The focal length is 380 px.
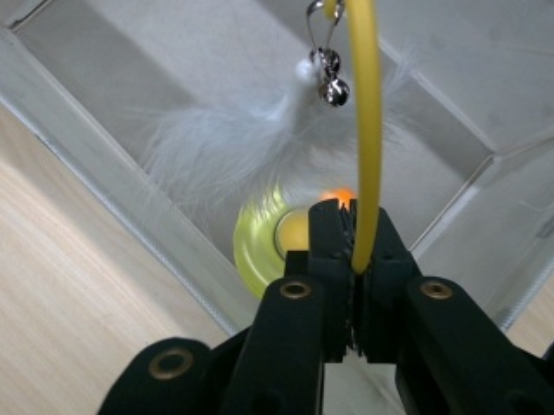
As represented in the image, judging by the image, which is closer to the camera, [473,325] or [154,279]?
[473,325]

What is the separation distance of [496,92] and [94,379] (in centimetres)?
44.6

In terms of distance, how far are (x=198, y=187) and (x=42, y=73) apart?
0.20 meters

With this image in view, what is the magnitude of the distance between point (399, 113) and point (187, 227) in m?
0.24

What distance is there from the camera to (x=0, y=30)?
40.3 centimetres

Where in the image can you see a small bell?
(331, 89)

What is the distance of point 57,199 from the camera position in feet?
1.27

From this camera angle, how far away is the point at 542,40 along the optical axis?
245mm

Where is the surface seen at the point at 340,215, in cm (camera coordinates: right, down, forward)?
(2.0, 0.2, 11.7)

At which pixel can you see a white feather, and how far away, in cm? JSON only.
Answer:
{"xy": [224, 142], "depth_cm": 37.7}

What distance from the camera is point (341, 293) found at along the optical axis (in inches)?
3.28

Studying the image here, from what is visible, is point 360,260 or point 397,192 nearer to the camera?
point 360,260

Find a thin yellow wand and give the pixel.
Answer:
[364,130]

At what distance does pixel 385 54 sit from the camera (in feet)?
1.25

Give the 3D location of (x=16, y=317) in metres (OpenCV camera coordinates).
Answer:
(-0.243, 0.103, 0.374)

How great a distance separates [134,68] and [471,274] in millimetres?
365

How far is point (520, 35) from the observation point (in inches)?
10.08

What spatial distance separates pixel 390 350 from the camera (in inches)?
3.19

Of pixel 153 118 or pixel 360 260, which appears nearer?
pixel 360 260

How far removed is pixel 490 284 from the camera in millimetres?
199
